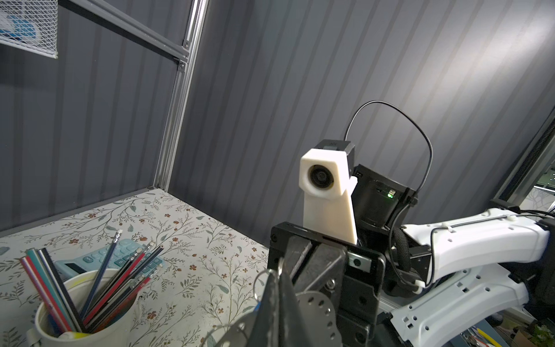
distance the surface at (x=431, y=25) to the surface at (x=195, y=91) - 718 mm
the surface at (x=195, y=91) depth - 689 mm
true distance the surface at (x=178, y=189) to the surface at (x=446, y=319) - 831 mm
closer: the surface at (x=360, y=93) or the surface at (x=446, y=319) - the surface at (x=446, y=319)
line length the surface at (x=434, y=298) to the surface at (x=201, y=170) - 719 mm
measured depth of the surface at (x=431, y=25) - 502 mm
lens-to-surface at (x=434, y=298) distance - 334 mm
estimated depth of the surface at (x=178, y=189) - 780 mm
